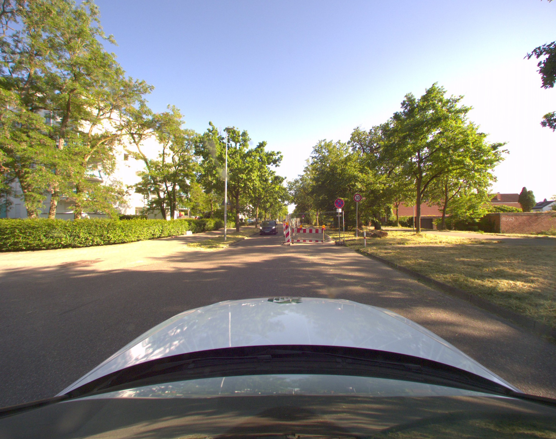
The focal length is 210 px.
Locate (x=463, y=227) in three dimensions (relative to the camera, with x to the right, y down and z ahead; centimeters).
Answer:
(2033, 106, 2334)

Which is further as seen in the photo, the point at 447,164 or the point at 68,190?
the point at 68,190

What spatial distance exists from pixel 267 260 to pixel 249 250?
3.20 meters

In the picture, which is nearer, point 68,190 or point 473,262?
point 473,262

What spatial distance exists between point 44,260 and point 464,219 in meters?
34.1

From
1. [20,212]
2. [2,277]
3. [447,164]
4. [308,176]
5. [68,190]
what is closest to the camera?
[2,277]

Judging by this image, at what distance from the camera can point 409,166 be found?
48.6ft

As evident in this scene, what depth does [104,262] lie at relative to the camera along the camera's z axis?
327 inches

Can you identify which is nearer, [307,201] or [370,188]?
[370,188]

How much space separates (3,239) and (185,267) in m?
10.4

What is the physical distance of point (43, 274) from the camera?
6609mm

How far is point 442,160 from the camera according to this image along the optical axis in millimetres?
13657

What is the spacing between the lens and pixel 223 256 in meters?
9.32

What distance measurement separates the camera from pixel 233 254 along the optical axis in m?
9.76

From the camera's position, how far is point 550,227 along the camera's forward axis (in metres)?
21.5

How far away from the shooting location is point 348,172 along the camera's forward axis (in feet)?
65.1

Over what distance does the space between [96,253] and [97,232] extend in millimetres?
2405

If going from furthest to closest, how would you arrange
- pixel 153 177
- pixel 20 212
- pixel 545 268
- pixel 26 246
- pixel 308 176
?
pixel 308 176, pixel 20 212, pixel 153 177, pixel 26 246, pixel 545 268

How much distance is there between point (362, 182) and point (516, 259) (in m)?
14.2

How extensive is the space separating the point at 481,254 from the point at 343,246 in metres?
5.84

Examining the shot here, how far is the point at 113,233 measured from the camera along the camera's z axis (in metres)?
12.5

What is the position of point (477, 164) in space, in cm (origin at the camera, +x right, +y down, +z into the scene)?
(1306, -353, 1386)

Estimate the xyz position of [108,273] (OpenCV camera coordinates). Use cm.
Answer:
(-556, 174, 668)
